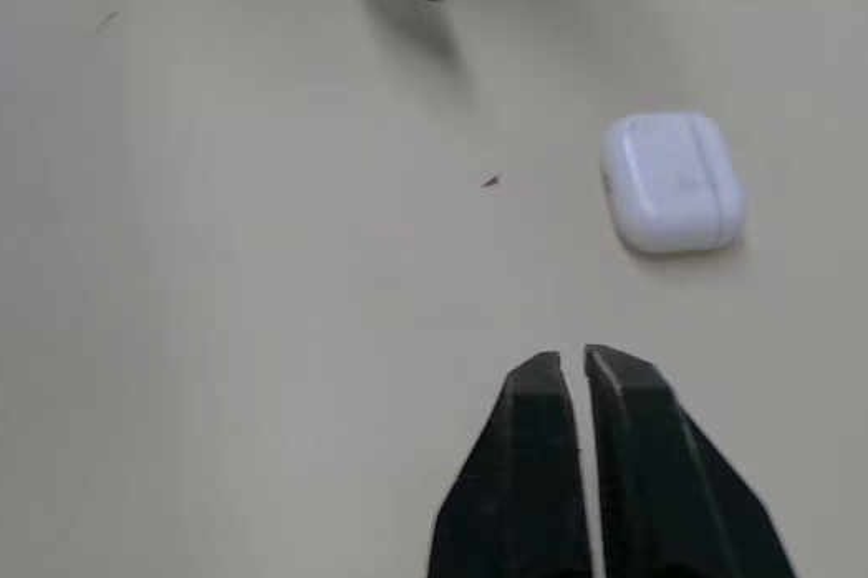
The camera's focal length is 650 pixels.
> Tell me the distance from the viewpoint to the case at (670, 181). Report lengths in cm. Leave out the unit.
20.6
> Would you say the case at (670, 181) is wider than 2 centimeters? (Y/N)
Y
